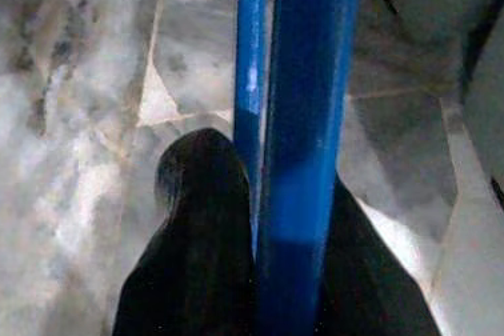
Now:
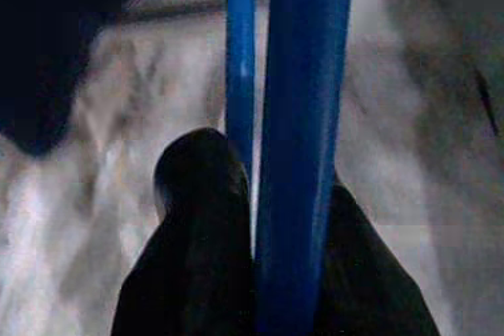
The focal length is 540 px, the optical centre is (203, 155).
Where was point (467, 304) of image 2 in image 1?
[390, 150]
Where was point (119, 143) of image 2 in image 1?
[61, 68]
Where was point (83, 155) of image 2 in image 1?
[30, 82]
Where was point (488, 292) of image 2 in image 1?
[406, 137]
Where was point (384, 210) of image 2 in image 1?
hidden
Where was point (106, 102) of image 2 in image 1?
[44, 34]
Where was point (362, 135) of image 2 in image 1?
hidden
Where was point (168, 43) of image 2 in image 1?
out of view
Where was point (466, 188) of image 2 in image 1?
[374, 58]
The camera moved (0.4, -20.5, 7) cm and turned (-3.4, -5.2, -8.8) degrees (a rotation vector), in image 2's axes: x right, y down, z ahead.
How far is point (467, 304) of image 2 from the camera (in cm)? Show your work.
Same point in image 1: (390, 150)
Lens distortion: small
Without the rotation = (390, 150) rotated by (3.4, 5.2, 8.8) degrees = (448, 151)
Shift in y = 151 − 304 = -153 px
Pixels from centre = 151 − 155 = -4 px
Depth = (focal length × move down − pixels from centre × move ahead) / shift = (540 × (-20.5) − (-4) × 7) / (-153) = (-11070 − (-28)) / (-153) = -11042 / (-153) = 72.2 cm
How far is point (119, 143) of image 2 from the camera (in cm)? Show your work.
Same point in image 1: (61, 68)
Lens distortion: small
Without the rotation = (61, 68) rotated by (3.4, 5.2, 8.8) degrees = (128, 20)
Shift in y = 20 − 143 = -123 px
Pixels from centre = 20 − 155 = -135 px
Depth = (focal length × move down − pixels from centre × move ahead) / shift = (540 × (-20.5) − (-135) × 7) / (-123) = (-11070 − (-945)) / (-123) = -10125 / (-123) = 82.3 cm
